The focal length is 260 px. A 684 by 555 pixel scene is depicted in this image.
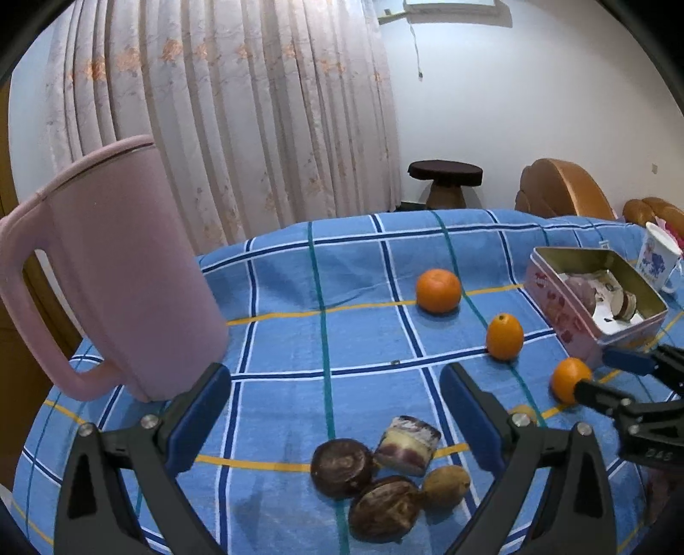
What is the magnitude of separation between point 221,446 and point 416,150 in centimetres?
258.2

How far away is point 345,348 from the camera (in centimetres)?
22.5

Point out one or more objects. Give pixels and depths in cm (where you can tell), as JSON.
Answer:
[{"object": "pink jug", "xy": [115, 273], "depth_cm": 13.5}, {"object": "blue checked tablecloth", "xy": [299, 341], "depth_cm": 23.8}, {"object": "open pink tin", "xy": [594, 294]}, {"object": "white mug", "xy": [656, 260]}]

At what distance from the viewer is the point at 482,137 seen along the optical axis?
175.5 centimetres

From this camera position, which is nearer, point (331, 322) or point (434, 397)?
point (434, 397)

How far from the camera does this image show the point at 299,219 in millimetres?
1306

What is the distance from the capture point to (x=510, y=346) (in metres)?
0.173

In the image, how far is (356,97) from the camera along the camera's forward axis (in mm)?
1484

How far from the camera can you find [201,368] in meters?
0.207

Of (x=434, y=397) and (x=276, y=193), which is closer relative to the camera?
(x=434, y=397)

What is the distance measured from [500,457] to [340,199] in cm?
158.3

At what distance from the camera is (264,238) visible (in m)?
0.306

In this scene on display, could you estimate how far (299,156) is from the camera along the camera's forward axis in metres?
1.117

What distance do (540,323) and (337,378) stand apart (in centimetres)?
21.4

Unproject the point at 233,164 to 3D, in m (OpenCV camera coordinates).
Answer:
(-0.408, -0.514, 0.909)

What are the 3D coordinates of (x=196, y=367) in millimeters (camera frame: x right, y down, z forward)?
(-123, 67, 203)

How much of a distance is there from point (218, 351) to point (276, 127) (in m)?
1.118
